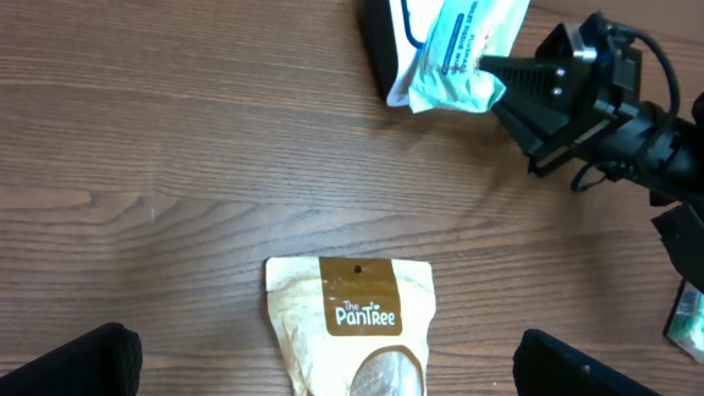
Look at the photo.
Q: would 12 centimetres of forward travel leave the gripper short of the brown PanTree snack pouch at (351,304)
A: yes
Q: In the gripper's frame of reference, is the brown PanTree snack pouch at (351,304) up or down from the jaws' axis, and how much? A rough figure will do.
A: 14 centimetres down
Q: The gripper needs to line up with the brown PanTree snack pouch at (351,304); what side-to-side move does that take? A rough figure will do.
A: 2 centimetres to the right
